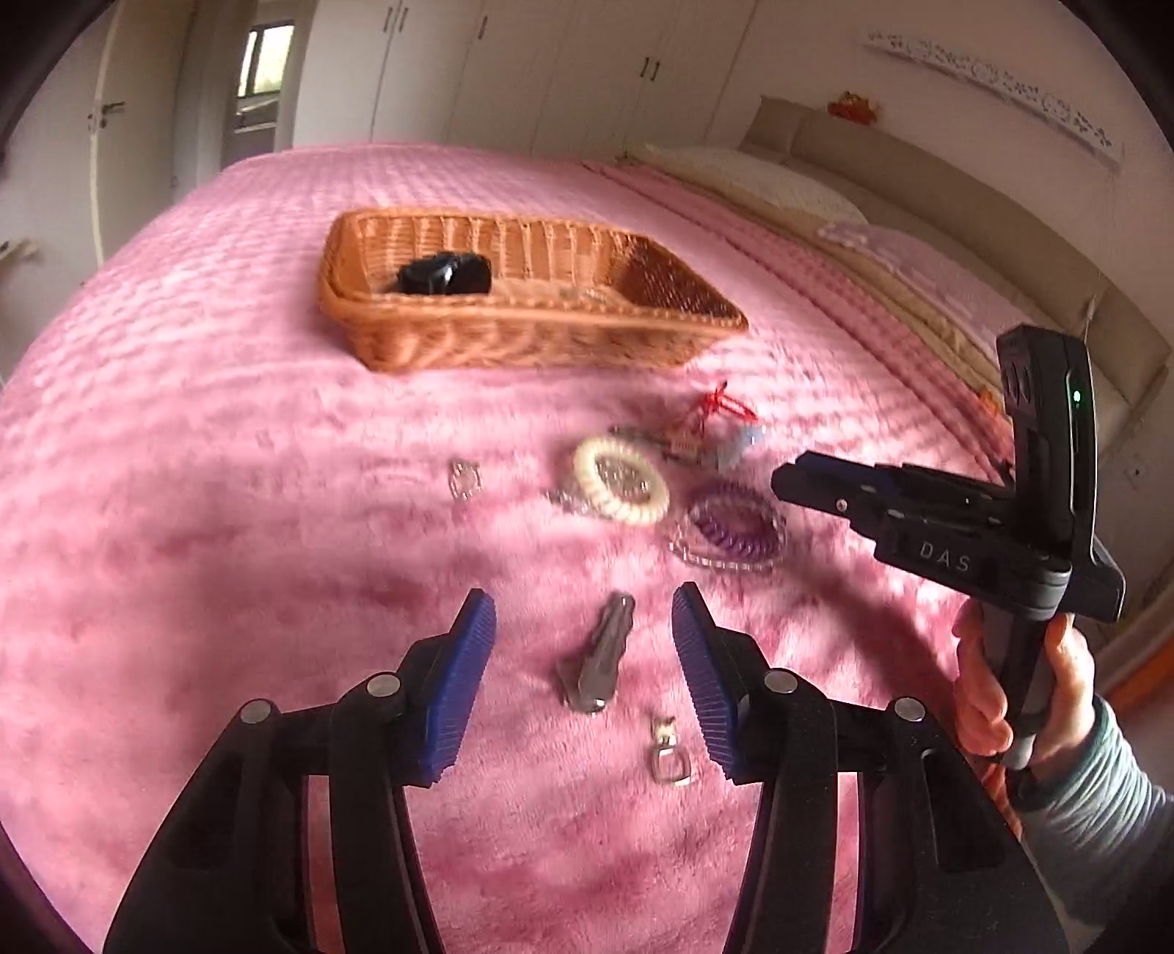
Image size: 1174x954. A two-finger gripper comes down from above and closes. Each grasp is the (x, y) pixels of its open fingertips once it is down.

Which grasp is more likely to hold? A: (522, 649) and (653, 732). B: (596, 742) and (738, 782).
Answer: A

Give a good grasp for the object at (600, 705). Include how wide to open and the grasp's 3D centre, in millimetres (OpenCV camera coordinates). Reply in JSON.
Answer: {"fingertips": [[519, 645], [668, 709]], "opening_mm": 61, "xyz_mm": [3, 71, 155]}

